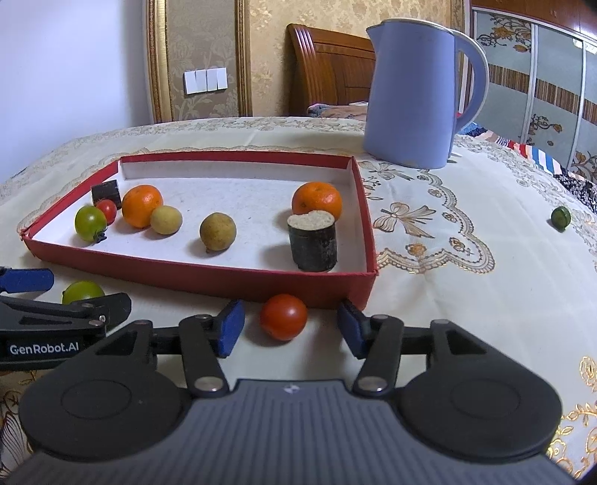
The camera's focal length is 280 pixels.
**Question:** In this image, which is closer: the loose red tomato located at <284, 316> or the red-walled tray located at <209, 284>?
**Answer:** The loose red tomato

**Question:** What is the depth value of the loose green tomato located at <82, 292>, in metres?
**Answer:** 0.142 m

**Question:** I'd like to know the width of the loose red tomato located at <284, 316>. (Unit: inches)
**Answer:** 1.0 in

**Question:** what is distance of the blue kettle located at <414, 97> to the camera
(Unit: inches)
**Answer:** 13.3 in

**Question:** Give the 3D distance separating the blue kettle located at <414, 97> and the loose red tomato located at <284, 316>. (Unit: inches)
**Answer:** 14.3 in

